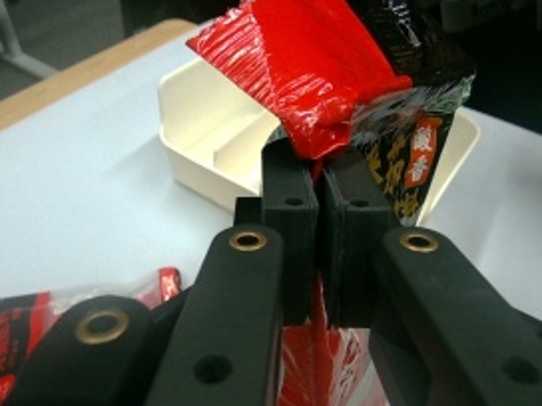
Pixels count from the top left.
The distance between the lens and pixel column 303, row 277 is 8.5 centimetres.
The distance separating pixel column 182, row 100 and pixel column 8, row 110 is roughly 22.9 centimetres.
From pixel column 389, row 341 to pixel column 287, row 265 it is 2.3 centimetres.
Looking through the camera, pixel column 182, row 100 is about 37.7 centimetres away.
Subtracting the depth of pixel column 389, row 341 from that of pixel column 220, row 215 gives 29.8 centimetres.
